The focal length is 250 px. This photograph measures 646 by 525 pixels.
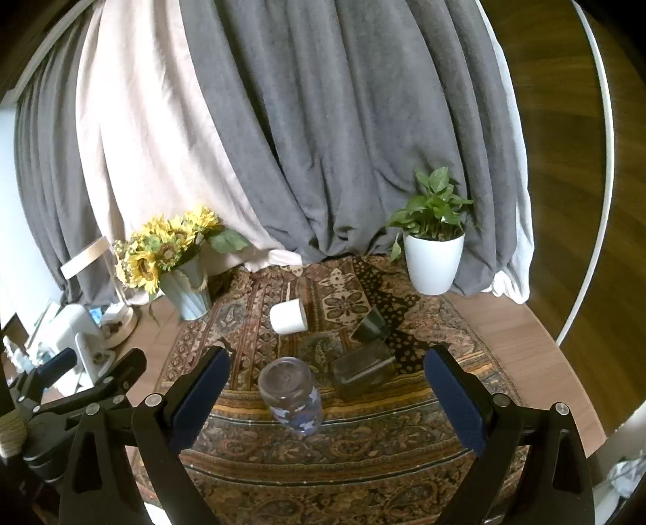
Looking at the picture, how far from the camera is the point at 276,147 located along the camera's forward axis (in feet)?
1.651

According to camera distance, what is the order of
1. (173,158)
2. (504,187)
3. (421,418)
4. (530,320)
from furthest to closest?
(173,158) > (530,320) > (504,187) > (421,418)

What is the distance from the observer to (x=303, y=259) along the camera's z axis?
0.701 m

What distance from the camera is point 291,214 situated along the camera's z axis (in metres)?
0.584

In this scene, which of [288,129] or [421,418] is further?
[288,129]

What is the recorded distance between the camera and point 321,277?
0.679 meters

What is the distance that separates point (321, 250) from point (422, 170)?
0.330 m

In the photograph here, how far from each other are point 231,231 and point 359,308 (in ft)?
1.217

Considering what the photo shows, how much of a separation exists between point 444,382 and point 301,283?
1.963 feet

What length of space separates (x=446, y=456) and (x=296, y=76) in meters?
0.748

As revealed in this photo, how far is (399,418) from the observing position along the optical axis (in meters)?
0.315

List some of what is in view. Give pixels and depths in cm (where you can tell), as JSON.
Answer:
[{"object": "patterned paisley cloth", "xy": [323, 452], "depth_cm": 28.7}, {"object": "dark tapered cup", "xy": [372, 324], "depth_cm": 43.0}, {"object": "white cylindrical cup", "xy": [288, 316], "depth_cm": 47.8}, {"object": "clear square glass", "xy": [363, 370]}]

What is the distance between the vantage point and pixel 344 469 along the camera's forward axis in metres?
0.261

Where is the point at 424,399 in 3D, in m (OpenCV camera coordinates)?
(0.155, 0.191, 0.335)

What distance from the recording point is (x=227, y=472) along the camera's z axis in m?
0.259

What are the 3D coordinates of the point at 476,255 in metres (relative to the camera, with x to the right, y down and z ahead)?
(0.338, -0.049, 0.485)

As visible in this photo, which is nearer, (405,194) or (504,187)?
(504,187)

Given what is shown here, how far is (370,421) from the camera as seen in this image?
0.321m
